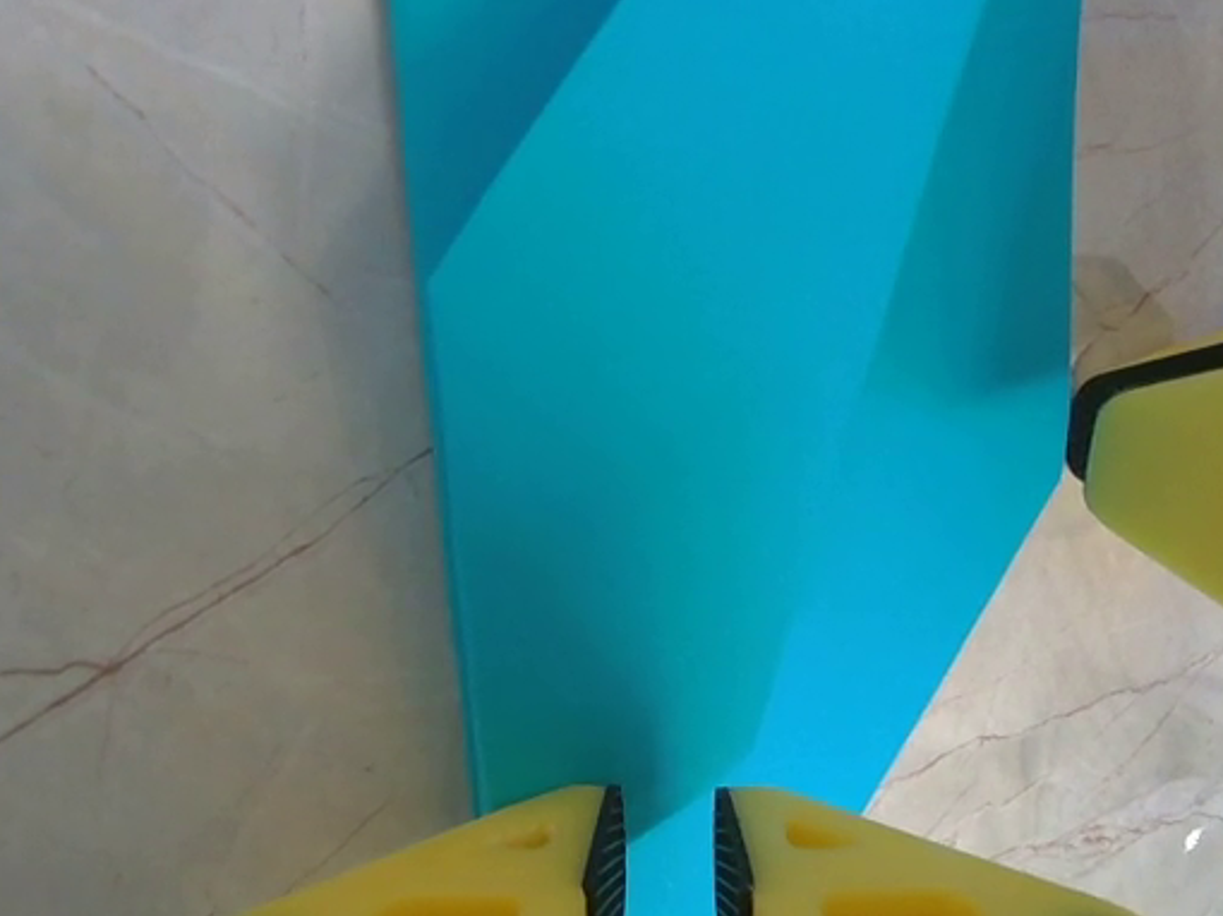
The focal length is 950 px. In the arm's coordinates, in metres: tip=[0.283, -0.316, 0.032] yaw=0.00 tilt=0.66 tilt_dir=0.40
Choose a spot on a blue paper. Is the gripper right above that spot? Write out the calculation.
Blue paper: pixel (739, 152)
Spot straight below the gripper: (603, 783)
Error right in the picture ≈ 0.017 m
Error up in the picture ≈ 0.066 m
Picture right, in the arm's axes = (cos(yaw), sin(yaw)) = (cos(0.00), sin(0.00)) = (1.000, 0.000)
Picture up, in the arm's axes = (-sin(yaw), cos(yaw)) = (0.000, 1.000)
Move = error right × picture right + error up × picture up = 0.017 × (1.000, 0.000) + 0.066 × (0.000, 1.000) = (0.017, 0.066) m
Goal = tip + move = (0.283, -0.316) + (0.017, 0.066) = (0.300, -0.250) m
Length of the move = √(0.017² + 0.066²) = 0.068 m
Lined up (within 0.02 m)? 0.068 ≥ 0.02, so no
